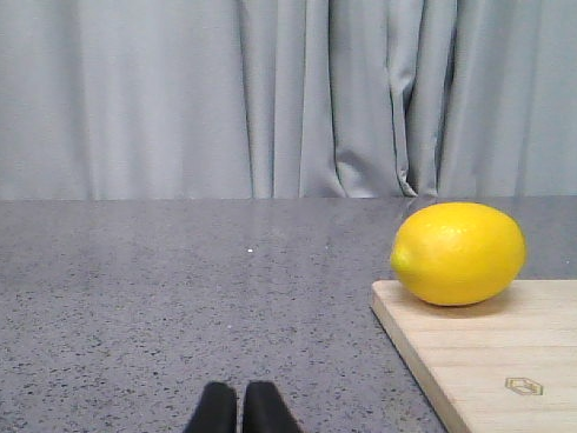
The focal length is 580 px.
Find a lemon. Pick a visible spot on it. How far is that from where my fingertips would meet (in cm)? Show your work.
Where the fingertips would meet: at (238, 423), depth ≈ 11.6 cm
Lemon: at (458, 252), depth ≈ 34.0 cm
Ahead = object depth - fingertip depth = 34.0 - 11.6 = 22.4 cm
Right of the fingertips ≈ 12.7 cm
Down from the fingertips ≈ -3.7 cm
Distance = sqrt(ahead^2 + right^2 + down^2) = sqrt(22.4^2 + 12.7^2 + (-3.7)^2) = 26.0 cm
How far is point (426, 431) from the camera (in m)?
0.283
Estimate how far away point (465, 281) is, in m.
0.342
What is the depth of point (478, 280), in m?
0.343
